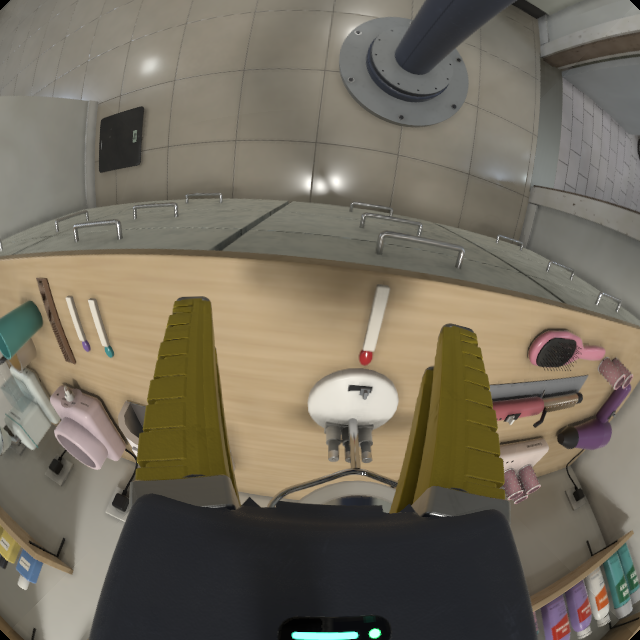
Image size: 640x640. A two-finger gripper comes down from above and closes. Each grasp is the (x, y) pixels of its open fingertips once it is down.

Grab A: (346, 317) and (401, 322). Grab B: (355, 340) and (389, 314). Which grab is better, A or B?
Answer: A

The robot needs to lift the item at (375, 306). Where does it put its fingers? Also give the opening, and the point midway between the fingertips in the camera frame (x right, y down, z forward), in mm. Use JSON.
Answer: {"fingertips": [[350, 323], [392, 332]], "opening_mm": 49, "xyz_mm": [58, 9, 292]}

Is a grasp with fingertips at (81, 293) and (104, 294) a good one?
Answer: No

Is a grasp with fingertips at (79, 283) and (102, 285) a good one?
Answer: No

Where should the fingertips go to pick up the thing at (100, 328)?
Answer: [[91, 325], [113, 329]]

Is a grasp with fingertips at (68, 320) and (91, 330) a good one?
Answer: Yes

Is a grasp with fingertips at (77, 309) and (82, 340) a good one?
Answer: No

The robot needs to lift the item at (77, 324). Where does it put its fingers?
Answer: [[68, 315], [88, 327]]

